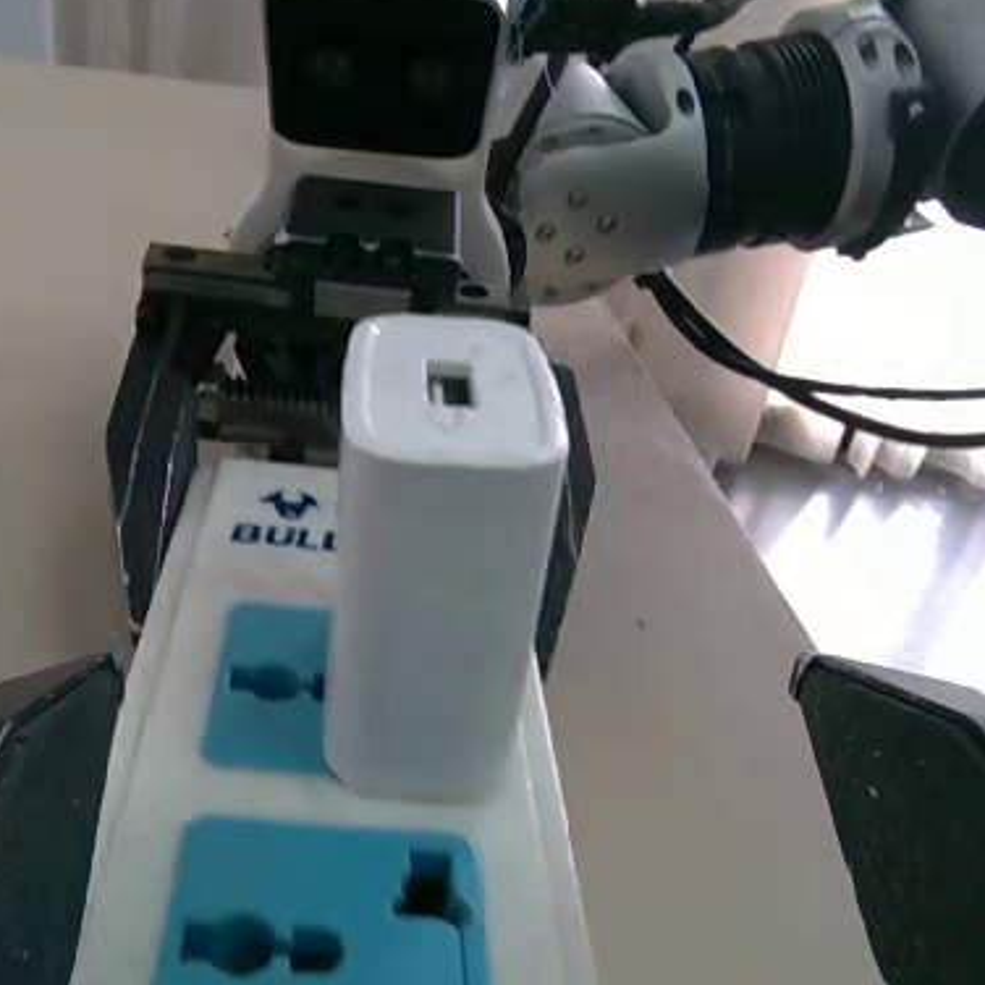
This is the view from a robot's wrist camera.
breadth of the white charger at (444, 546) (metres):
0.022
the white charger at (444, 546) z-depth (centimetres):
10.7
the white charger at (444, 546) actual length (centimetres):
5.8
